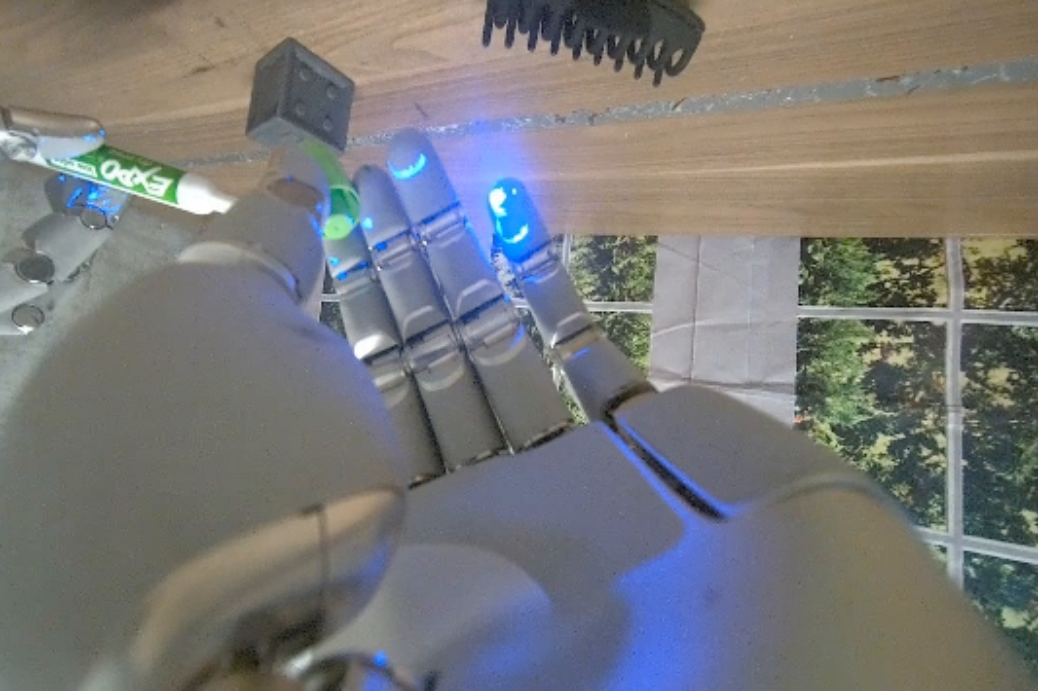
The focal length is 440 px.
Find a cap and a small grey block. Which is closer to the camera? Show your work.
Cap: at (341, 199), depth ≈ 12.2 cm
Small grey block: at (302, 98), depth ≈ 30.5 cm
Depths: 12.2 < 30.5
Answer: cap
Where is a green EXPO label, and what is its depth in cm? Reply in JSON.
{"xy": [148, 185], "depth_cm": 21.2}
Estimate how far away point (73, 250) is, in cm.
21.7
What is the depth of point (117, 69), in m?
0.367
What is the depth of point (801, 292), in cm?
48.0
